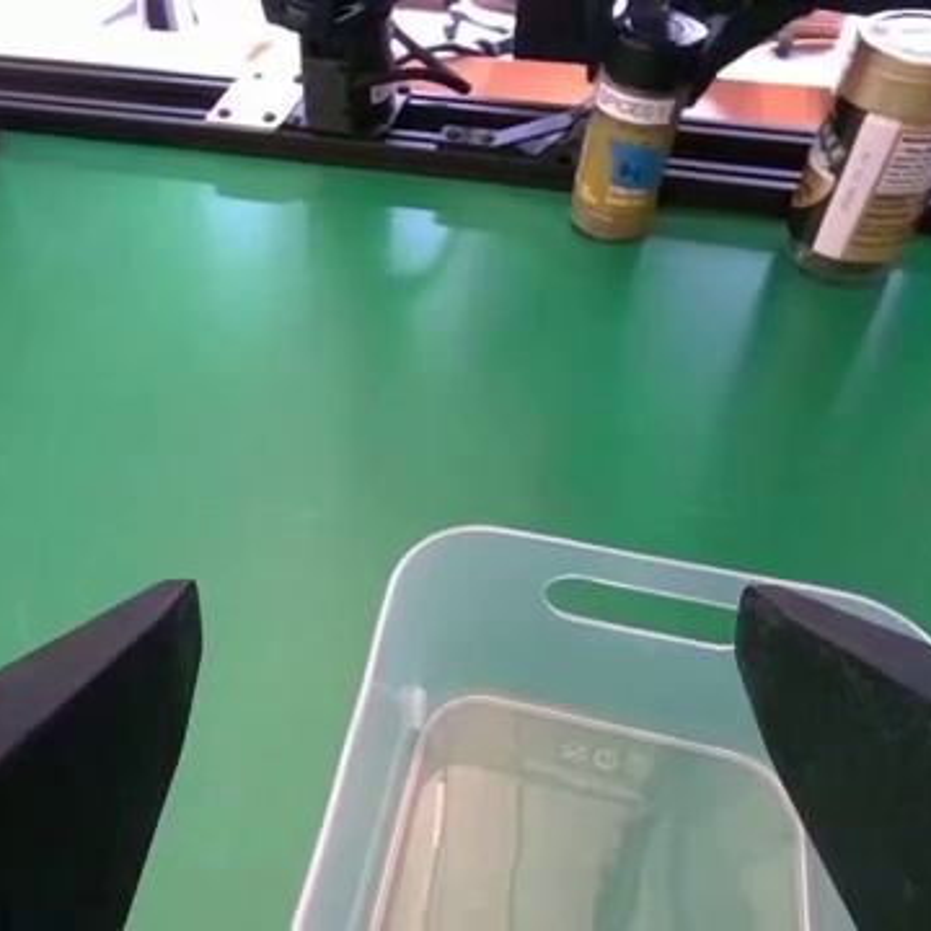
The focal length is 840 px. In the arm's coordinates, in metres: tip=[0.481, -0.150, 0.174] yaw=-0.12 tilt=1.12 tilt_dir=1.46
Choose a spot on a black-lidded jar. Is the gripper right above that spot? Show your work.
Black-lidded jar: at (650, 63)
Spot straight below the gripper: below the picture
Offset right in the picture ~ 0.118 m
Offset up in the picture ~ 0.344 m
Picture right, in the arm's axes = (cos(yaw), sin(yaw)) = (cos(-0.12), sin(-0.12)) = (0.993, -0.120)
Picture up, in the arm's axes = (-sin(yaw), cos(yaw)) = (0.120, 0.993)
Move = offset right * picture right + offset up * picture up = 0.118 * (0.993, -0.120) + 0.344 * (0.120, 0.993) = (0.158, 0.327) m
Target = tip + move = (0.481, -0.150) + (0.158, 0.327) = (0.639, 0.177) m
Distance to move = sqrt(0.158**2 + 0.327**2) = 0.363 m
Lined up (within 0.02 m)? 0.363 >= 0.02, so no
